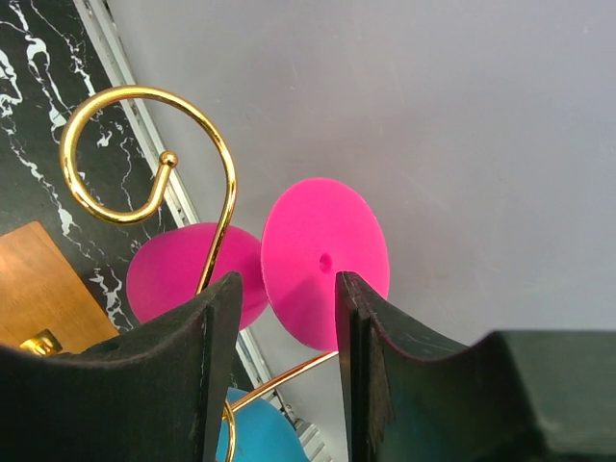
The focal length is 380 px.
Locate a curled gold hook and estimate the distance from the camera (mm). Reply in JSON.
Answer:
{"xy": [229, 179], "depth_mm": 138}

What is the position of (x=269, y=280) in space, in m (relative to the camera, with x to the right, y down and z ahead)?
(-0.014, 0.017, 0.142)

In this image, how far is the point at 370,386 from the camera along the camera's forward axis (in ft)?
0.26

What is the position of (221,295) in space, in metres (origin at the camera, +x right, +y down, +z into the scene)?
(-0.025, 0.018, 0.110)

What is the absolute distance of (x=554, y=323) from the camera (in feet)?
0.83

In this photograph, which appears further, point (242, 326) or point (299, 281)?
point (242, 326)

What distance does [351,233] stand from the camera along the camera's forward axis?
0.18 meters

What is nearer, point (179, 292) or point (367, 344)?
point (367, 344)

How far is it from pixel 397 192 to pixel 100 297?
0.33 meters

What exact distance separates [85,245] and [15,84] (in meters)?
0.17

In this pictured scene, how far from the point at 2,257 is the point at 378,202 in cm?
33.7

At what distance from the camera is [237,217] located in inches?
18.44

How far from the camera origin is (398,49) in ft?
0.82

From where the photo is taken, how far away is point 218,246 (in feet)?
0.48

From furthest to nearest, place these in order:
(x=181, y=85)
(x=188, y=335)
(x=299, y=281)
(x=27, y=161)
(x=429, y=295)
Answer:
(x=181, y=85) > (x=27, y=161) > (x=429, y=295) > (x=299, y=281) > (x=188, y=335)

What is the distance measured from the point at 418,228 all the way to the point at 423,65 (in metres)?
0.12

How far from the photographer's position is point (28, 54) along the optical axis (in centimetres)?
38.7

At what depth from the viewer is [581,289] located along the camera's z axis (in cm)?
23.3
